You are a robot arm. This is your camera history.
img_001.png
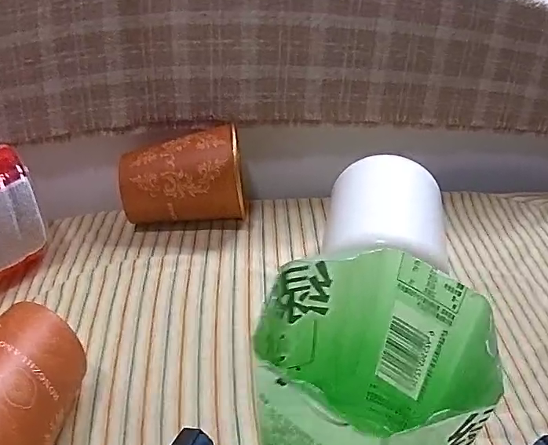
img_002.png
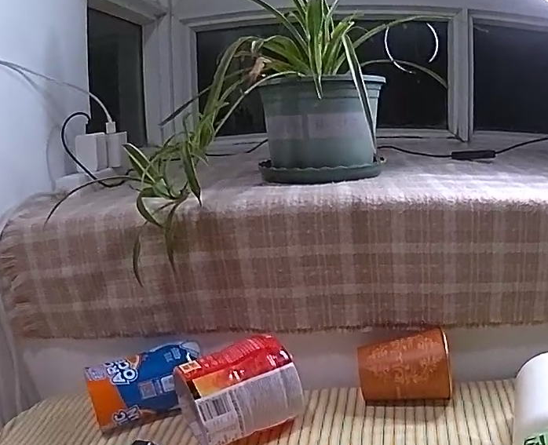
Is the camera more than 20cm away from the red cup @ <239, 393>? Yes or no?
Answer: yes
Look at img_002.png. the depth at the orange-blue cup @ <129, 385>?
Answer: 42.6cm
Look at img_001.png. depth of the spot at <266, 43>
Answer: 33.7cm
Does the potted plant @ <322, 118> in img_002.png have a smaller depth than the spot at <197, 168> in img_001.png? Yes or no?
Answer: no
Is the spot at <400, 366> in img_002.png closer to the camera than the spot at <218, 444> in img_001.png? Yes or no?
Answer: no
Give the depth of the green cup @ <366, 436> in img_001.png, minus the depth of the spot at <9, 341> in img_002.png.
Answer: -42.8cm
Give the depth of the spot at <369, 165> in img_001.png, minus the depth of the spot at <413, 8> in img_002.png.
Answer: -79.0cm
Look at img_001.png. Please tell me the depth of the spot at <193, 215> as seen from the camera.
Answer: 34.1cm
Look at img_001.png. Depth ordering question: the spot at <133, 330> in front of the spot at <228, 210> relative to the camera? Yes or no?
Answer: yes
